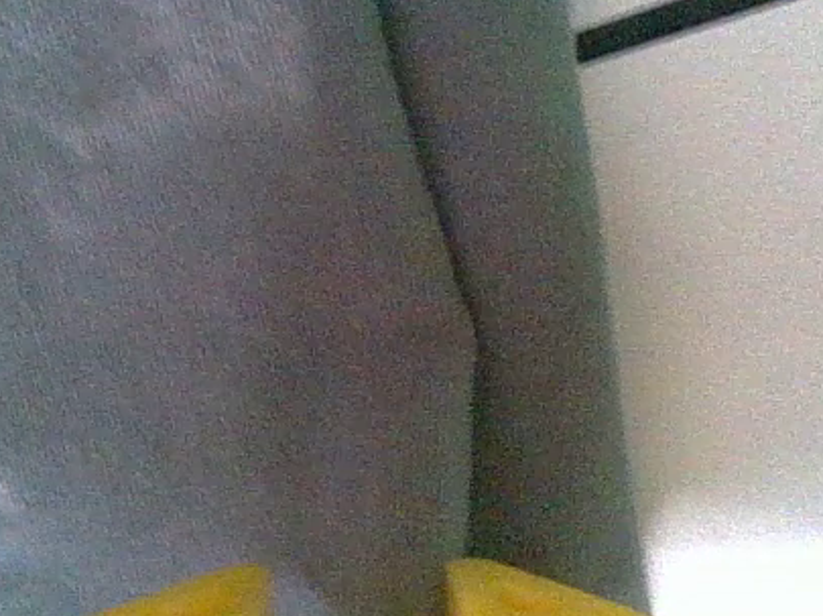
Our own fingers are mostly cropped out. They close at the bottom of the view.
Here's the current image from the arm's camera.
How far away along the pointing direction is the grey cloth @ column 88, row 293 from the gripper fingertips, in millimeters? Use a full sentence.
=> To be level with the grey cloth @ column 88, row 293, the gripper must still advance 30 millimeters.
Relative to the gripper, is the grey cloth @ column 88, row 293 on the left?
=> yes
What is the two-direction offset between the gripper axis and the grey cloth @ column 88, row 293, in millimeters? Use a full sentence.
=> To center the grey cloth @ column 88, row 293 on the tool axis, the gripper moves 36 millimeters left and 25 millimeters up.
